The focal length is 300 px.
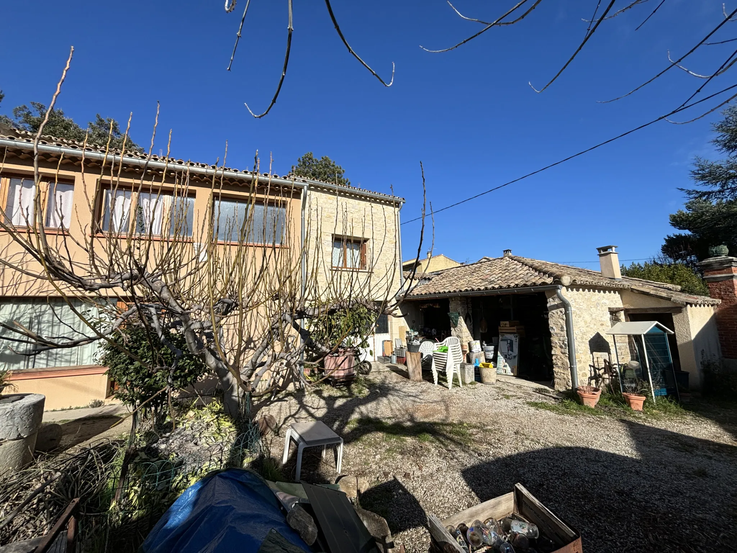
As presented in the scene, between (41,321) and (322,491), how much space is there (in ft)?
27.1

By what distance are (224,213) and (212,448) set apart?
6.64 metres

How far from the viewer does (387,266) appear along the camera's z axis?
1112 cm

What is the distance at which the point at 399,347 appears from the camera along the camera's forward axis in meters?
12.6

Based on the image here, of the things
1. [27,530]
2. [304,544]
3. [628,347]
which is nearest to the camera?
[304,544]

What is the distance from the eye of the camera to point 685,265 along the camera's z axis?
20.1 m

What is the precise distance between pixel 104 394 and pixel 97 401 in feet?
0.62

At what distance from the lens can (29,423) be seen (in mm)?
3932

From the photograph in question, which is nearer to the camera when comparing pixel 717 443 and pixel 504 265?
pixel 717 443

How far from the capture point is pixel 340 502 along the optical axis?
2398 mm

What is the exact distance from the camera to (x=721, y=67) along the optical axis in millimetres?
1604

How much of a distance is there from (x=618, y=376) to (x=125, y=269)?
1038 centimetres

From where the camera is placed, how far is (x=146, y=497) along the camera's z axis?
300cm

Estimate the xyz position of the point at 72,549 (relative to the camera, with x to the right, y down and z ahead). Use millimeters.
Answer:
(-2016, 1859, 2039)

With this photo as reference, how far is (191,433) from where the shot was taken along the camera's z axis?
384 centimetres

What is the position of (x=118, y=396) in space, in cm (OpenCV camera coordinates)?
(-390, 188, 466)

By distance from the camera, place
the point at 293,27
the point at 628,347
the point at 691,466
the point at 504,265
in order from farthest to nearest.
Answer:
the point at 504,265 > the point at 628,347 > the point at 691,466 > the point at 293,27

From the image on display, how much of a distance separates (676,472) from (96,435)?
9328 mm

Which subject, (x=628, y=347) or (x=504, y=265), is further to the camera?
(x=504, y=265)

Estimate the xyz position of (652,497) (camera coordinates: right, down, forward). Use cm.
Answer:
(349, 272, 368)

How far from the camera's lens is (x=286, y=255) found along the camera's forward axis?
3.46 meters

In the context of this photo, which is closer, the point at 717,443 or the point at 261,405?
the point at 261,405

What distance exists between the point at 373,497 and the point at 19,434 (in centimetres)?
460
